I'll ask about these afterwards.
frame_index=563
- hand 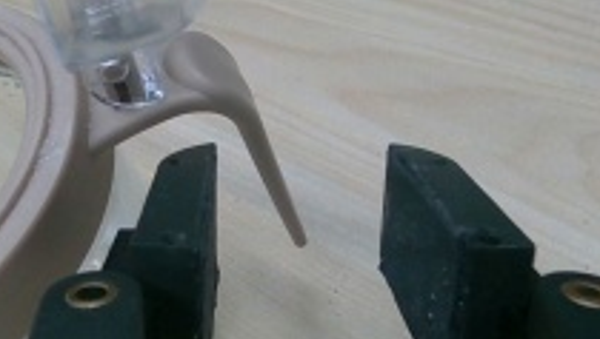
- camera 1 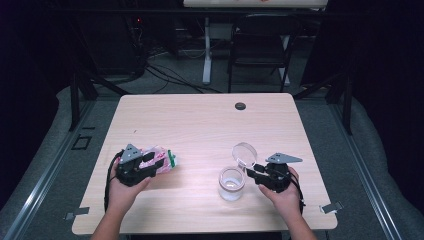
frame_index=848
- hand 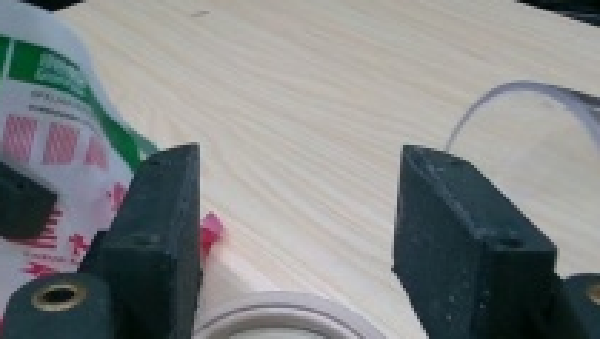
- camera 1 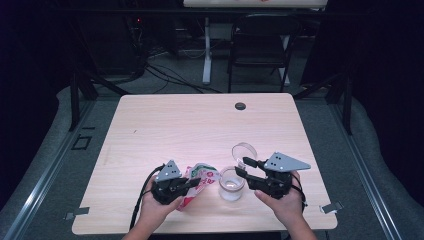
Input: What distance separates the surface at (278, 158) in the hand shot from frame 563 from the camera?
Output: Approx. 202 mm
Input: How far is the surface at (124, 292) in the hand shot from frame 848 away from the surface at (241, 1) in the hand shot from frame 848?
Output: Approx. 548 mm
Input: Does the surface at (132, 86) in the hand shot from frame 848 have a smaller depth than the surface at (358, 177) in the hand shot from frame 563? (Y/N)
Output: N
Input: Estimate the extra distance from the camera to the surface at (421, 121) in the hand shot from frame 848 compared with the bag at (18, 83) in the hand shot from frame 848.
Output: Approx. 261 mm
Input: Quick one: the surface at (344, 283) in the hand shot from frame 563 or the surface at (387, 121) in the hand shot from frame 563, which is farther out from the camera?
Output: The surface at (387, 121) in the hand shot from frame 563
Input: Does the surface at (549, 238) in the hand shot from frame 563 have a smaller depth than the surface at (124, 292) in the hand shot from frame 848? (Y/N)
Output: N
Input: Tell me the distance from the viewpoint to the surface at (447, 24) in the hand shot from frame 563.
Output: Approx. 227 mm
